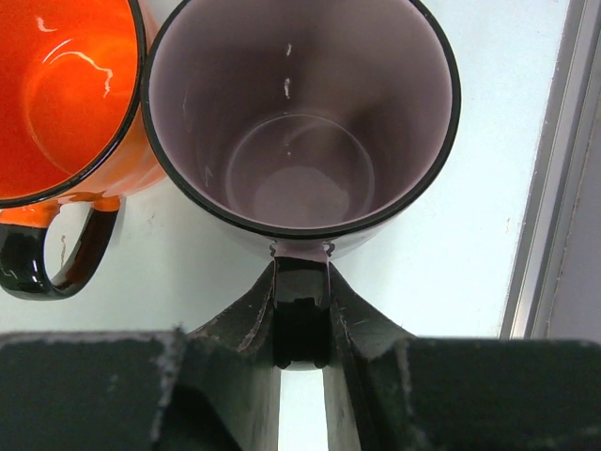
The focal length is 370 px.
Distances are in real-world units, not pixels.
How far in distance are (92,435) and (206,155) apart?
4.71 inches

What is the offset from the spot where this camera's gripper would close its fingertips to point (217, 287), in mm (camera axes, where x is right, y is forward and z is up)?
(-45, 45, -15)

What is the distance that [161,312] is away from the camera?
192 millimetres

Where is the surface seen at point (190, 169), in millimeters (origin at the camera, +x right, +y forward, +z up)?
(-36, 115, 18)

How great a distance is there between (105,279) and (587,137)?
287 millimetres

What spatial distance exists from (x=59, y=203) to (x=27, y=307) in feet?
0.328

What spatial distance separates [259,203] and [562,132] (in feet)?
0.612

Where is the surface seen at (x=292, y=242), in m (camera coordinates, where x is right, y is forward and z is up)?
(-0.003, 0.092, -0.004)

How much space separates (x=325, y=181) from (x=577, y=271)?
0.175 meters

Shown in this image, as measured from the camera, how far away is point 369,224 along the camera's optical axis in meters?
0.089

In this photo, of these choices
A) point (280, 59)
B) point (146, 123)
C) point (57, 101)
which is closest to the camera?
point (146, 123)

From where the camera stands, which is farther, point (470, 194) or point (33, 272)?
point (470, 194)

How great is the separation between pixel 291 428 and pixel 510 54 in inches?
9.51

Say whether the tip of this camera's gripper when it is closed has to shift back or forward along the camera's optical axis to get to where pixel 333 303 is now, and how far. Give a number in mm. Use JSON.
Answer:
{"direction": "back", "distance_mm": 51}

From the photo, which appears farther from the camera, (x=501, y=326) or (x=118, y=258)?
(x=501, y=326)

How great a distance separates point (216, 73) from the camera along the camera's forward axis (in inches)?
4.97

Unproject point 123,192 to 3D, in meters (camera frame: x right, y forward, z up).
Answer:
(-0.078, 0.157, 0.015)

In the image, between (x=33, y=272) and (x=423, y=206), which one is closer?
(x=33, y=272)

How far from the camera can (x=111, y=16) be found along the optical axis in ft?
0.531

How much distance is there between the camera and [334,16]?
118 mm

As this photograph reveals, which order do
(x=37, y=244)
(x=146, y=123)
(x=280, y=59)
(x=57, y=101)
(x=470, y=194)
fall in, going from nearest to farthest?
(x=146, y=123) → (x=37, y=244) → (x=280, y=59) → (x=57, y=101) → (x=470, y=194)

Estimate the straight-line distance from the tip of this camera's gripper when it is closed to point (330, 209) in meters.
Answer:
0.031

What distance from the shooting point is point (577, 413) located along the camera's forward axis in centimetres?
3.0

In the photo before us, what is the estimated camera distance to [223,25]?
0.115 meters

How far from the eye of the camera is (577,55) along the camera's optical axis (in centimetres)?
21.2

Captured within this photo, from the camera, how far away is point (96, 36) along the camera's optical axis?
6.72 inches

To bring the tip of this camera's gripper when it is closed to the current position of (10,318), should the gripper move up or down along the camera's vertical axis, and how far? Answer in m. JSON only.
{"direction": "down", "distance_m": 0.029}
